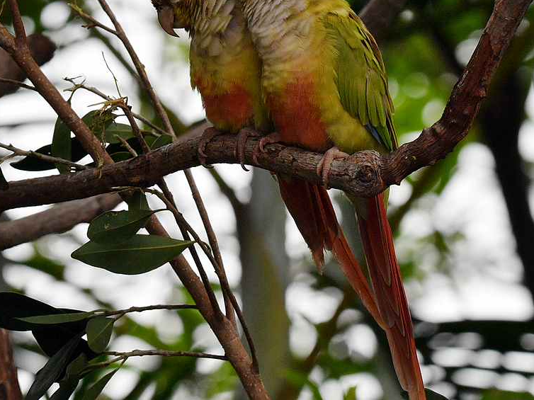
How far into the scene is the thin twig at pixel (15,149), counting from the camera? In mm, please. A rough figure will do.
Answer:
Its depth is about 451 mm.
Depth to the green leaf at pixel (132,253), please. In mm, please. A rough figure will do.
Answer:
Looks like 451 mm.
So how far away from us is the point at (208,73) in this picture? In mm, please. A rough figure will do.
Answer:
Estimated at 546 mm.
What distance separates the green leaf at pixel (132,253) from the parrot perched on branch at pixel (242,94)? In mm, please. A rough figure will do.
Answer:
I get 129 mm.
